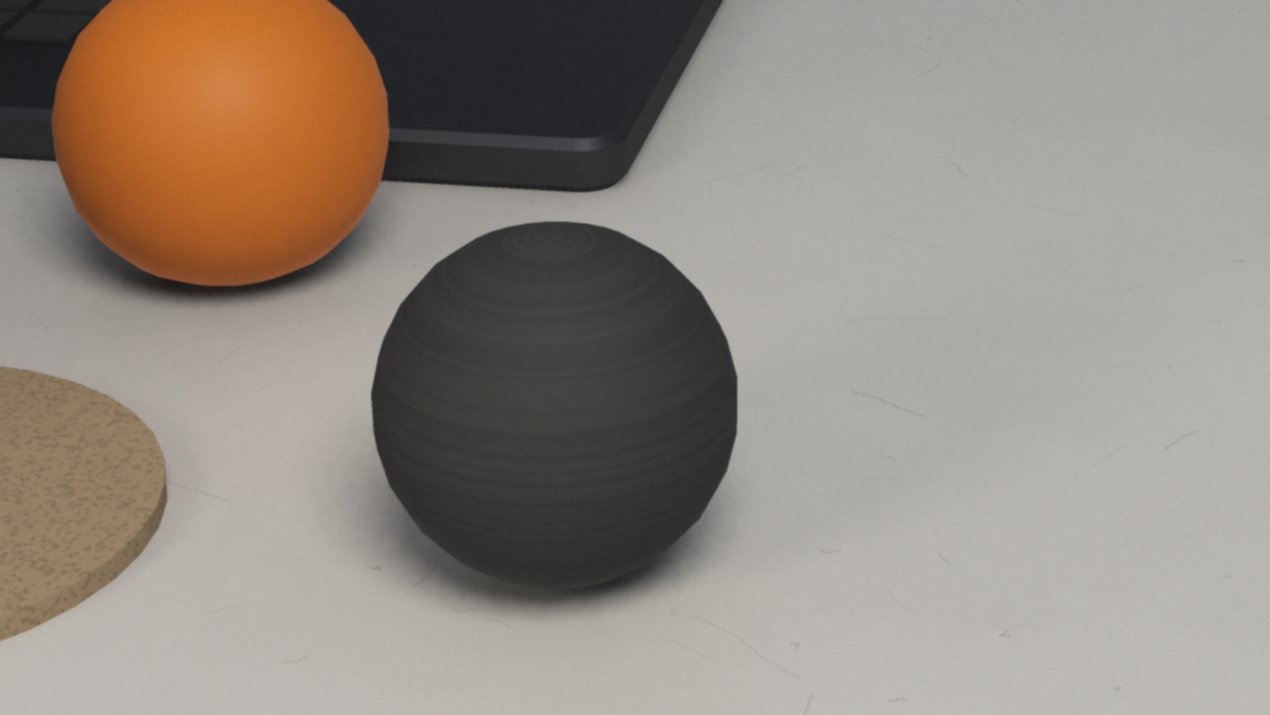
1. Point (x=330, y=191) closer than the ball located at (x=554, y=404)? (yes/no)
no
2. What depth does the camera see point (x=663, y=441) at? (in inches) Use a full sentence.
Along the camera's viewing axis, point (x=663, y=441) is 16.7 inches out.
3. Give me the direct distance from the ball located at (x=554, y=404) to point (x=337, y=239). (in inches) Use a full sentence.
The 3D distance between the ball located at (x=554, y=404) and point (x=337, y=239) comes to 5.6 inches.
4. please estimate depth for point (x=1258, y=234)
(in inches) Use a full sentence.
Measured from the camera, point (x=1258, y=234) is 22.6 inches away.
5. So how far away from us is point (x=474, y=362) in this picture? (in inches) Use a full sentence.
The distance from the camera to point (x=474, y=362) comes out to 16.6 inches.
